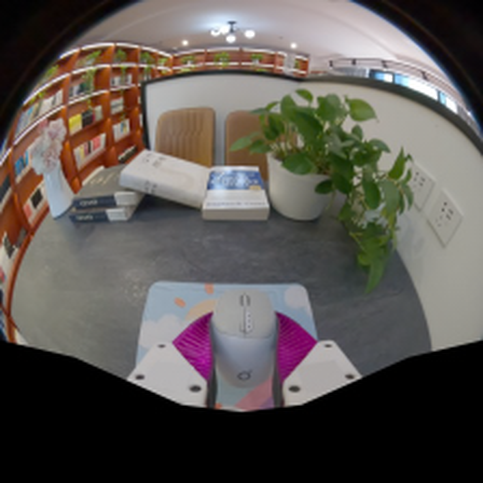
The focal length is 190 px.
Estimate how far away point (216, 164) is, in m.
1.324
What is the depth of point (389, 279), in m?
0.304
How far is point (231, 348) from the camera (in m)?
0.109
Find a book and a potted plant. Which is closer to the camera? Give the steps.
Book: pixel (231, 192), depth: about 42.2 cm
Potted plant: pixel (311, 154), depth: about 25.9 cm
Comparison: 25.9 < 42.2
Answer: potted plant
